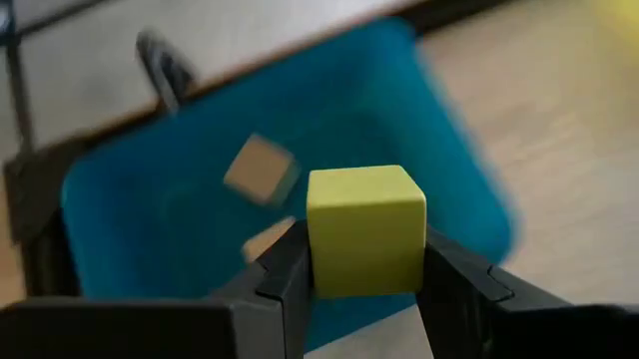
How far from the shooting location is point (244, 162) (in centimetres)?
18.4

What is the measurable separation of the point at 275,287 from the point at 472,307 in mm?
39

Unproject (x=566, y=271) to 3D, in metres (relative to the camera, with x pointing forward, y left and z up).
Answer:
(0.182, -0.139, -0.051)

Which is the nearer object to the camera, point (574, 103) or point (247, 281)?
point (247, 281)

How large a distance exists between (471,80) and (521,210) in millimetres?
90

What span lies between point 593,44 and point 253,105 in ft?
0.726

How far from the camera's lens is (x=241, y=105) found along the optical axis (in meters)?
0.169

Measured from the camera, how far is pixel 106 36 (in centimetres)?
133.5

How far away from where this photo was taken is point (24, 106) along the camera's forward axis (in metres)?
1.308

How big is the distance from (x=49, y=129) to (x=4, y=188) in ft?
4.469

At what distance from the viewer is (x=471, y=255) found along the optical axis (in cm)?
7.7

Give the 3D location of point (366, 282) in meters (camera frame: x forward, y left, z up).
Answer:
(0.085, -0.012, -0.026)

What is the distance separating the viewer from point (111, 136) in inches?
8.75

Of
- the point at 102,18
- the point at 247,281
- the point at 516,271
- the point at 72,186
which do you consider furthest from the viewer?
the point at 102,18

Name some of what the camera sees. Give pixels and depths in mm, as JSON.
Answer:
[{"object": "yellow-green cube", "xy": [364, 229], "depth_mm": 80}, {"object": "tan cube", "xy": [261, 171], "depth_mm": 181}, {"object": "blue rectangular plastic bin", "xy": [180, 215], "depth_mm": 214}]

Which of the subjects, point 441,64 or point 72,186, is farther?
point 441,64

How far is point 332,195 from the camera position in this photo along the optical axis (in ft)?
0.268

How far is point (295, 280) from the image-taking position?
0.237 feet
